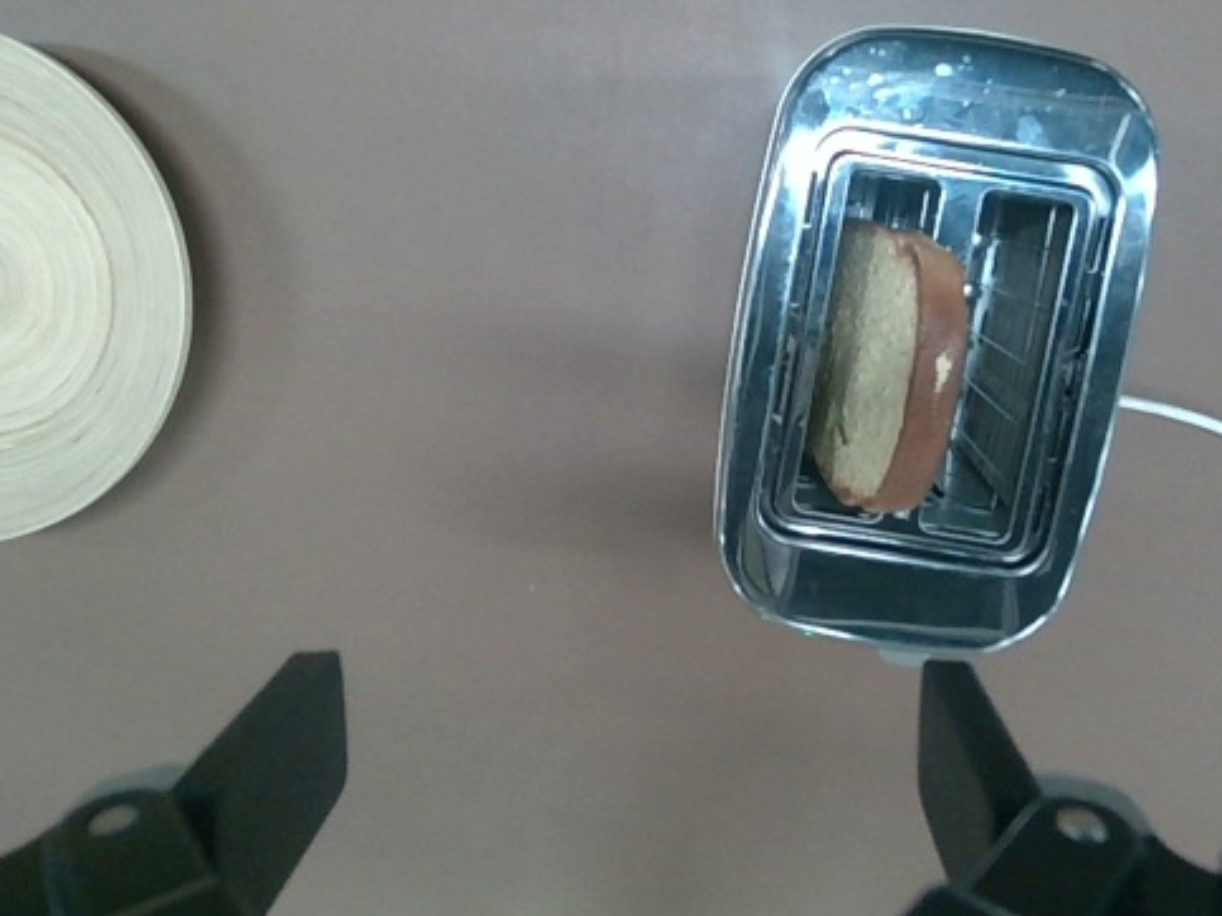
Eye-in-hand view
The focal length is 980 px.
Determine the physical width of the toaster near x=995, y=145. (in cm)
15.5 centimeters.
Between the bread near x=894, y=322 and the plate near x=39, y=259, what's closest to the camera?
The bread.
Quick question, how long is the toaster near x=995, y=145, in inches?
9.7 inches.
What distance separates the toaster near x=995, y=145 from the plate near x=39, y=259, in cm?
55.2 centimeters.
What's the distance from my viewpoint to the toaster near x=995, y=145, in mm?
371 millimeters.
